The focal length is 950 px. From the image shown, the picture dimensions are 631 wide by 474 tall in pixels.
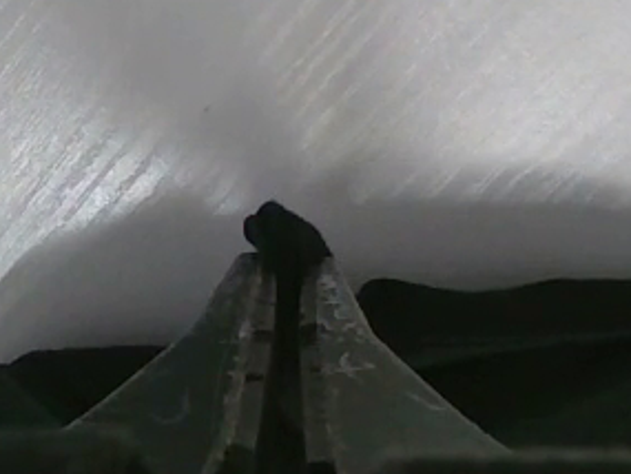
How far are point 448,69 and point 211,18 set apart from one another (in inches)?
1.55

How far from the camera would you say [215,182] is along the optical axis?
0.162 m

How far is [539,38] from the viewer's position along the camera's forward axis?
15.3 centimetres

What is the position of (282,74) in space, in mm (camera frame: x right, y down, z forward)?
(-5, -26, 152)

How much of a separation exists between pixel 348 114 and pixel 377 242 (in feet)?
0.085

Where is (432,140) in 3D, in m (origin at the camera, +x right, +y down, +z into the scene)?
(0.020, -0.017, 0.161)

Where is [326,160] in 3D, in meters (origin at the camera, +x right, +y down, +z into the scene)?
(0.002, -0.013, 0.161)

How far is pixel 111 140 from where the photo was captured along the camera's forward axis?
0.512 feet

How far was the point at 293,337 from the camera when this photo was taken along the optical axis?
4.44 inches

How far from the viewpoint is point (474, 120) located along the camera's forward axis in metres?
0.160

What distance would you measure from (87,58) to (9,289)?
0.047 meters

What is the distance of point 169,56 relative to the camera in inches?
5.87

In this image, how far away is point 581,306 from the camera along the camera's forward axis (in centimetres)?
18.0

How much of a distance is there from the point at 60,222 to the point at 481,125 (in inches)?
2.90

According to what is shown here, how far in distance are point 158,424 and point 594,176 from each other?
109mm

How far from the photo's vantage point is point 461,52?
0.153 meters

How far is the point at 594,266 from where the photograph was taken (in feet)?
0.585
